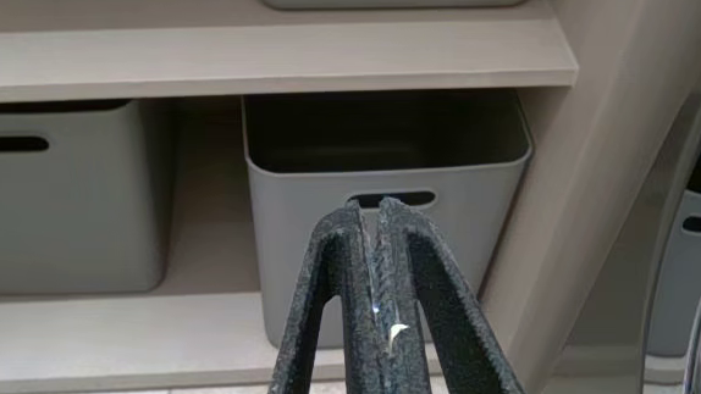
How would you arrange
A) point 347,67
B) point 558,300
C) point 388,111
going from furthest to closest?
point 388,111 → point 558,300 → point 347,67

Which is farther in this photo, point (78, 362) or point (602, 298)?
point (78, 362)

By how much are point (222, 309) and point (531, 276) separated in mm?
382

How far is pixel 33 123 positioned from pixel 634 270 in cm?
52.2

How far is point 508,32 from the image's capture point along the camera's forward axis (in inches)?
25.19

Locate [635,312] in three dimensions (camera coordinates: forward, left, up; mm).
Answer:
(548, -196, -80)

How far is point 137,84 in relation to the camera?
583mm

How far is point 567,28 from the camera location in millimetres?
631

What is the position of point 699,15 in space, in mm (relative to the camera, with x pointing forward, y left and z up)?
(519, -220, 115)

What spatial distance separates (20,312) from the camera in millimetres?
907

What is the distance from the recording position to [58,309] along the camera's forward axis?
0.915 m

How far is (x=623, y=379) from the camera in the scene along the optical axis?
551 millimetres

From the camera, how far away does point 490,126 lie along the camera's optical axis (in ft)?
2.577

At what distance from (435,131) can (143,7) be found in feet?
1.229

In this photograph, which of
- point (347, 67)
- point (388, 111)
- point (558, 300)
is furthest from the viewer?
point (388, 111)

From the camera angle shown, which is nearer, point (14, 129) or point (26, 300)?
point (14, 129)

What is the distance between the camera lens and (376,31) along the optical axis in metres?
0.635

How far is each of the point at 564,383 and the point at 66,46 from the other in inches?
19.56

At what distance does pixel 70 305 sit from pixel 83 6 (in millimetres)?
418

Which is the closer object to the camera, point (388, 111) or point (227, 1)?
point (227, 1)

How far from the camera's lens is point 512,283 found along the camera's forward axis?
791 mm

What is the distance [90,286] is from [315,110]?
0.336 m

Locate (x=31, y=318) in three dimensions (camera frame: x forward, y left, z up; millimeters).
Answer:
(904, 380, -144)
